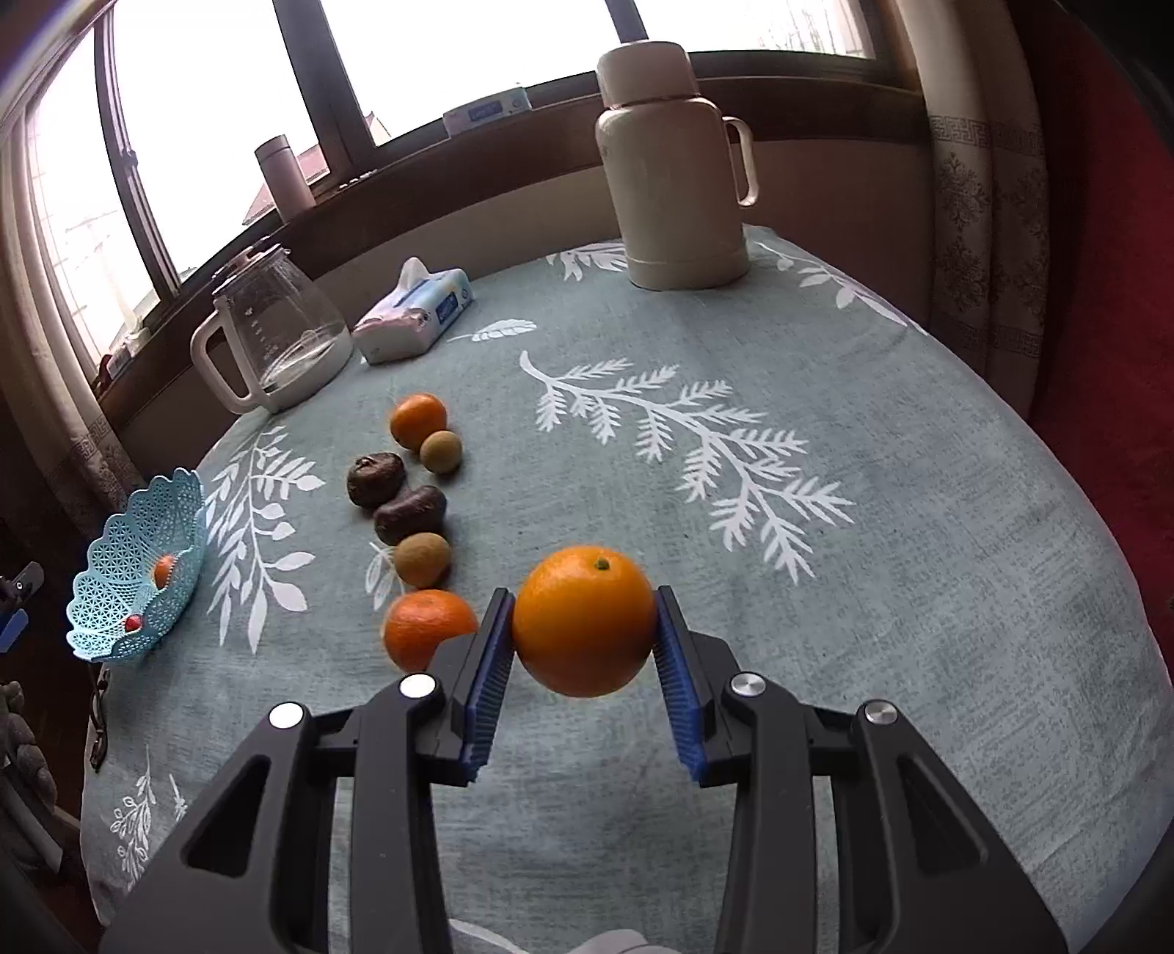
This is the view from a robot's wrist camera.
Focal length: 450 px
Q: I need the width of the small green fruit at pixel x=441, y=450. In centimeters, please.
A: 2.8 cm
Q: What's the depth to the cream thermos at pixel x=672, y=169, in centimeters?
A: 31.2 cm
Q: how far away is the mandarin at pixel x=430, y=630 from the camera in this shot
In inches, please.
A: 6.2 in
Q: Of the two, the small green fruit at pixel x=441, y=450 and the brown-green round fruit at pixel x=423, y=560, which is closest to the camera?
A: the brown-green round fruit
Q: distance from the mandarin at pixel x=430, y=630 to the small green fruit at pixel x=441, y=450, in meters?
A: 0.138 m
